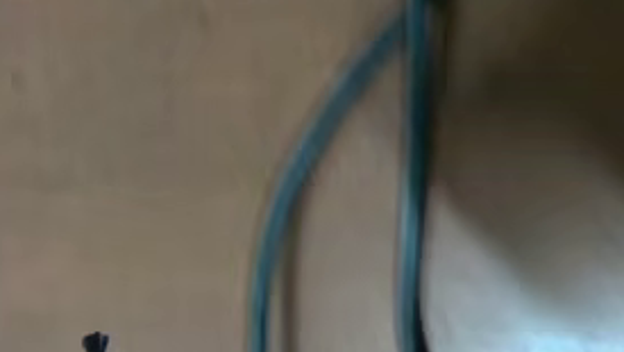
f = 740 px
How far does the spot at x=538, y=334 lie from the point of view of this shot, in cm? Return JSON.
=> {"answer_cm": 14.2}
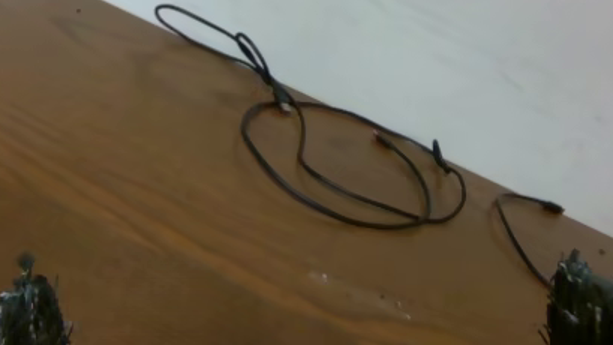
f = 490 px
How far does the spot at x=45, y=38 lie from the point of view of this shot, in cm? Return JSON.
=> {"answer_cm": 48.8}
